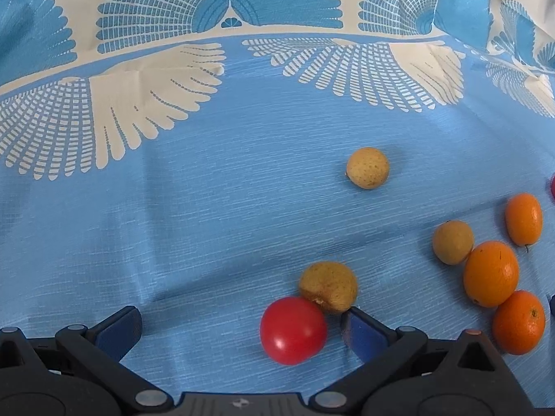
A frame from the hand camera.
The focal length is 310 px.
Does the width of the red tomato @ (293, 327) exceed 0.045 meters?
No.
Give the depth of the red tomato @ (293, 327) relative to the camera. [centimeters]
12.3 centimeters.
